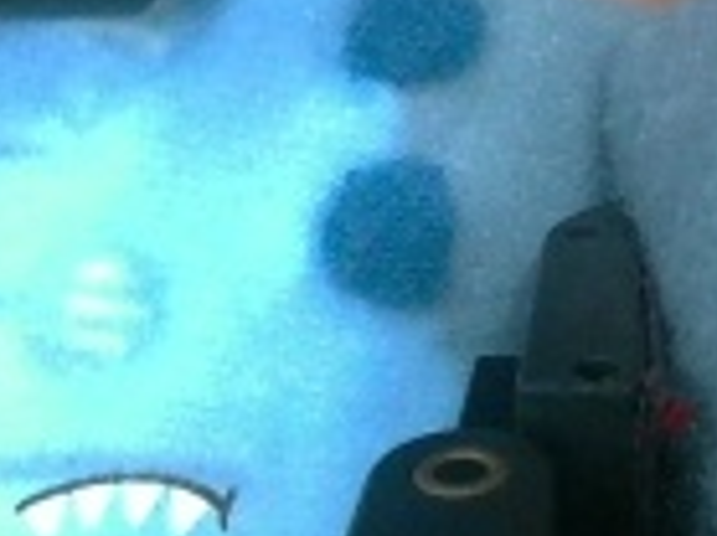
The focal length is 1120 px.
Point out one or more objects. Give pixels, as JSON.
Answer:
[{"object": "fuzzy blue glove", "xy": [136, 316]}]

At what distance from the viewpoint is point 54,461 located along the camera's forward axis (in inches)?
5.08

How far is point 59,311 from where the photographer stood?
133mm

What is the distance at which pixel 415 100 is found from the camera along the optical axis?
4.73 inches

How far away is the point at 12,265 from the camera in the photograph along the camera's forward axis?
137 mm

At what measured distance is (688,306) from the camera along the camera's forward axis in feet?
0.262
